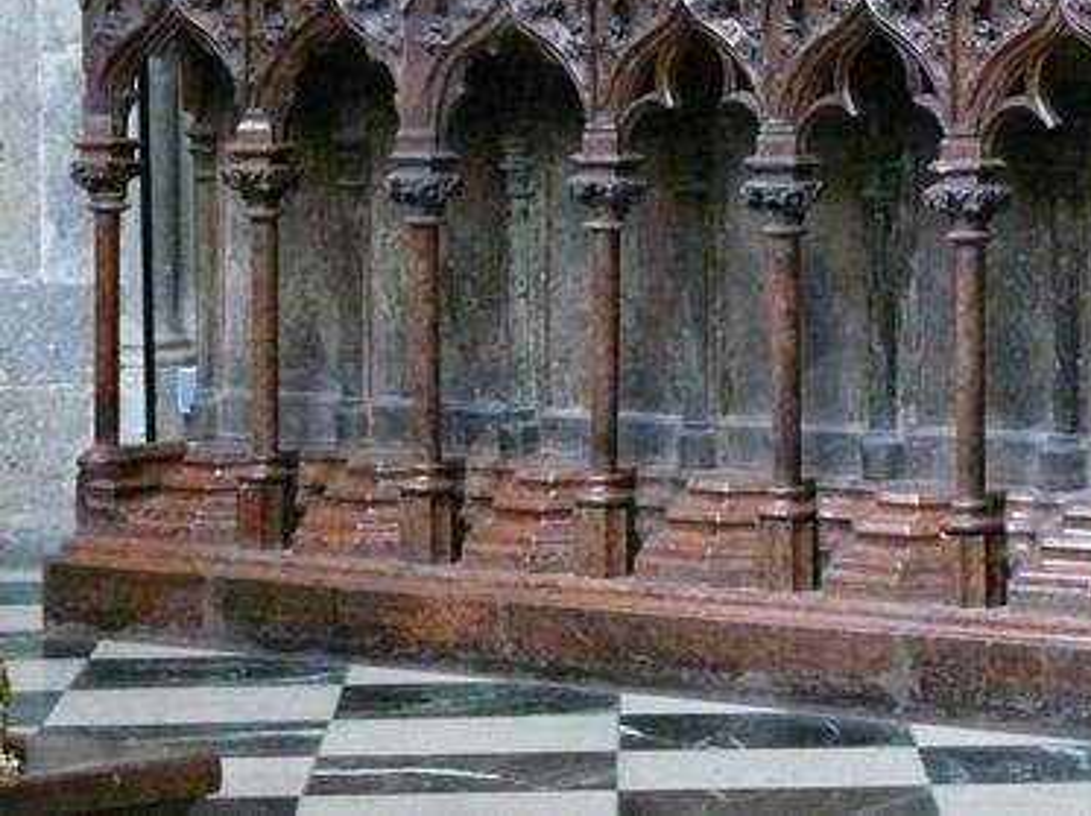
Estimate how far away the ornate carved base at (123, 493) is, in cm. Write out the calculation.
Edges: (78, 459), (182, 459)
Real size ≈ 16.7 cm
Size in pixels = 182 - 78 = 104 px
Focal length ≈ 6380 px
Depth = focal length × real size / size in pixels = 6380 × 16.7 / 104 = 1024.5 cm
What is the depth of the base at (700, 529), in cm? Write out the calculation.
Edges: (637, 555), (759, 554)
Real size ≈ 17.9 cm
Size in pixels = √((759 - 637)² + (555 - 554)²) = 122 px
Depth = focal length × real size / size in pixels = 6380 × 17.9 / 122 = 936.1 cm
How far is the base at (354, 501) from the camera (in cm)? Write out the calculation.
Edges: (293, 535), (401, 535)
Real size ≈ 16.5 cm
Size in pixels = 401 - 293 = 108 px
Depth = focal length × real size / size in pixels = 6380 × 16.5 / 108 = 974.7 cm
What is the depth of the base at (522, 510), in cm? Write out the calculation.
Edges: (464, 543), (576, 542)
Real size ≈ 18.3 cm
Size in pixels = √((576 - 464)² + (543 - 542)²) = 112 px
Depth = focal length × real size / size in pixels = 6380 × 18.3 / 112 = 1042.4 cm
